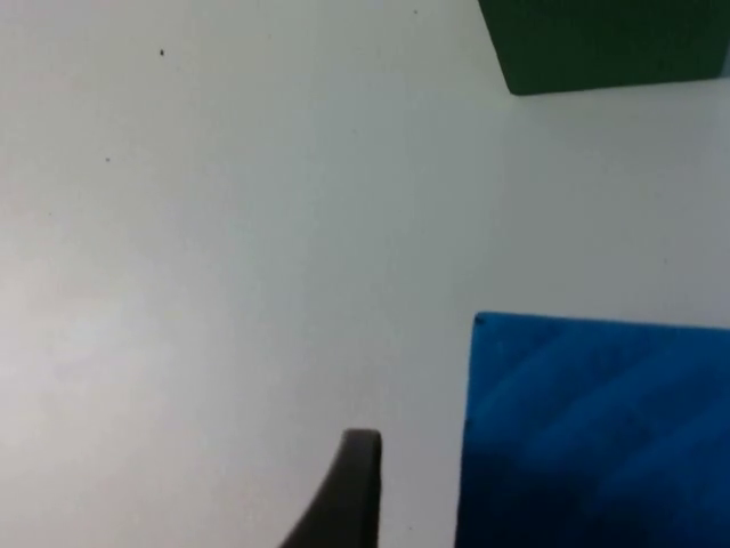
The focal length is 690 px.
**Question:** From where this photo was taken, how far away is the surface at (129, 85) in inches?
**Answer:** approx. 9.2 inches

**Question:** In this picture, how far from the camera is the surface at (357, 110) in inches?
**Answer:** approx. 8.0 inches

**Question:** Please give distance of the surface at (357, 110) from the surface at (351, 498). (in inches)
**Answer:** approx. 5.4 inches

**Question:** Is the surface at (653, 211) at less than 3 inches from the camera? Return a boolean.
**Answer:** false

**Question:** Is the surface at (265, 347) more in the foreground than the surface at (343, 493)? Return a boolean.
**Answer:** false

**Question:** From the camera's point of view, is the surface at (224, 331) or the surface at (351, 498) farther away?
**Answer:** the surface at (224, 331)

**Question:** how far is the surface at (653, 211) from the surface at (265, 347) in real life
(in inches)
**Answer:** approx. 4.3 inches

